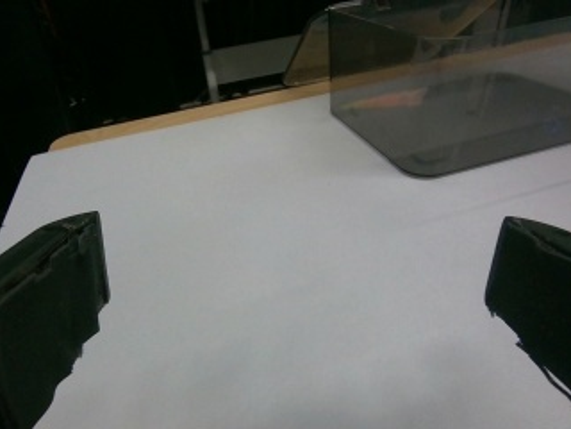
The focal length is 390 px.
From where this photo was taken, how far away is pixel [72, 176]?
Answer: About 33.7 centimeters.
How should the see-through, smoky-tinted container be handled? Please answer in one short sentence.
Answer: It should be gripped gently by a wall and set down softly to avoid scratching or cracking it.
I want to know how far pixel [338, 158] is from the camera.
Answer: About 32.9 centimeters.
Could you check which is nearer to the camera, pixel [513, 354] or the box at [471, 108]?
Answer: Pixel [513, 354].
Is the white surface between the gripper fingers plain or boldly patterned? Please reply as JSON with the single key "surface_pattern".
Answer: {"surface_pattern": "plain"}
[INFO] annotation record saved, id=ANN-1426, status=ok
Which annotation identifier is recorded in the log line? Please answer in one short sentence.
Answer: The recorded annotation identifier is ANN-1426.
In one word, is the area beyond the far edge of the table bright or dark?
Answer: Dark
